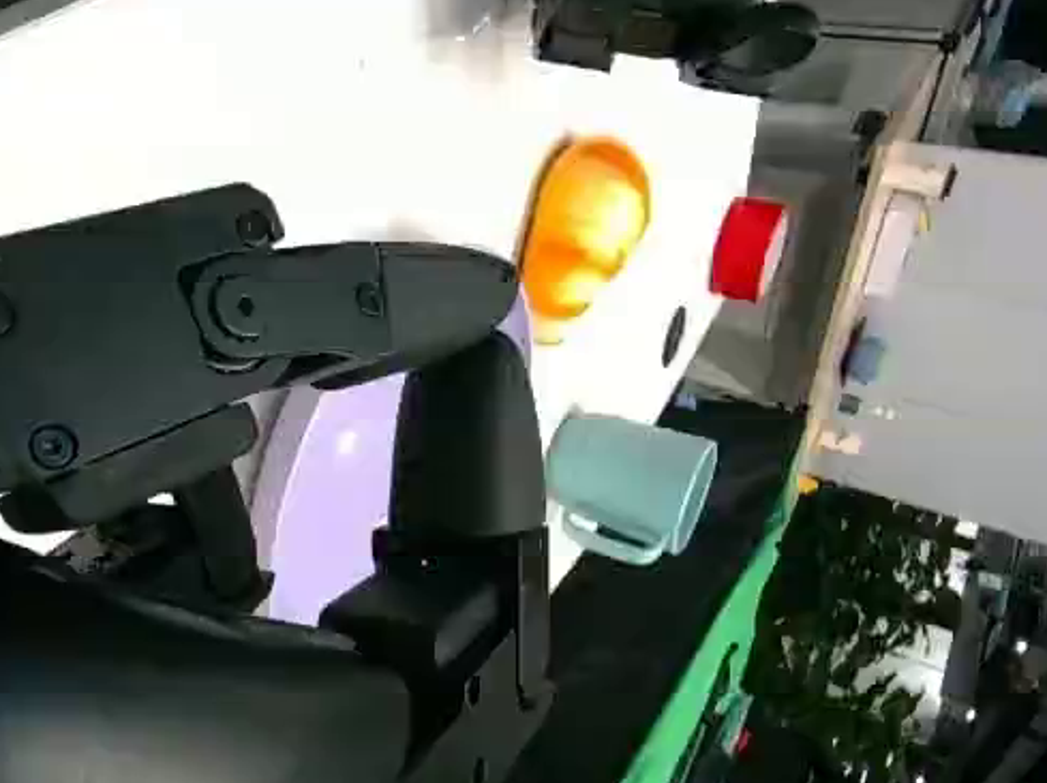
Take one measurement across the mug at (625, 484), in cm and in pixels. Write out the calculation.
True size ≈ 8.9 cm
Opposite edges: (608, 557), (640, 424)
Size in pixels = √((640 − 608)² + (557 − 424)²) = 137 px
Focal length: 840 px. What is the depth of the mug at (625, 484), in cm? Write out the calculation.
Distance from the camera = focal length × true size ÷ size in pixels = 840 × 8.9 ÷ 137 = 54.6 cm
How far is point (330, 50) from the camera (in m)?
0.252
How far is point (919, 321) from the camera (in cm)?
211.7
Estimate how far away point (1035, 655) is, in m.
4.138
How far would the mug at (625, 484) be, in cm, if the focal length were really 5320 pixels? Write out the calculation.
Distance from the camera = focal length × true size ÷ size in pixels = 5320 × 8.9 ÷ 137 = 345.6 cm
